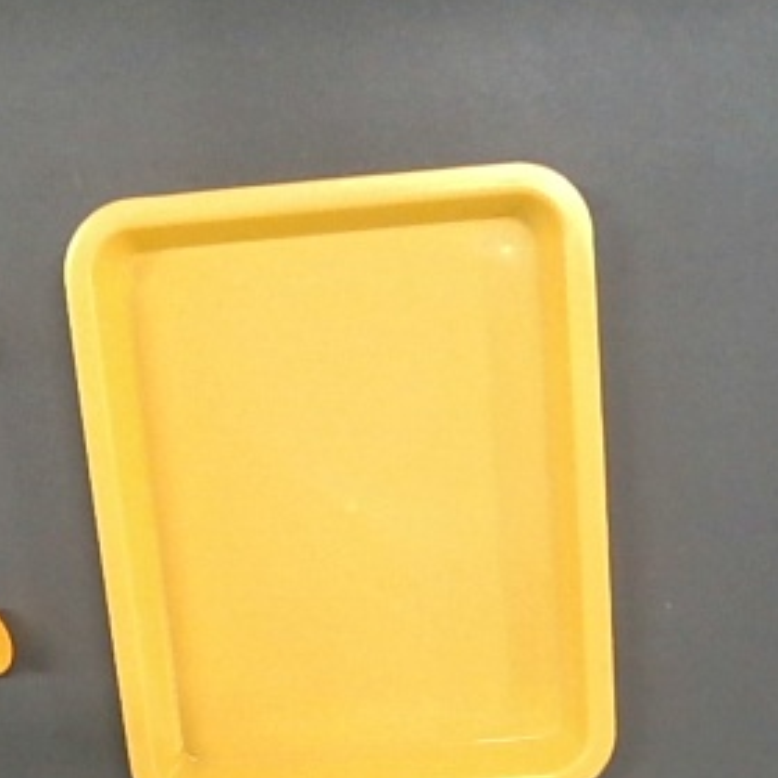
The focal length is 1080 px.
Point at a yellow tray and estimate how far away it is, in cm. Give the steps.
Position in the image: (337, 376)
Edges: (99, 514), (600, 475)
Size in the image = √((600 − 99)² + (514 − 475)²) = 503 px
Actual size ≈ 26.2 cm
Distance = focal length × actual size ÷ size in the image = 1080 × 26.2 ÷ 503 = 56.3 cm
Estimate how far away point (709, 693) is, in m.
0.603
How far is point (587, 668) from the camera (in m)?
0.579
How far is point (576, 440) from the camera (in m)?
0.555
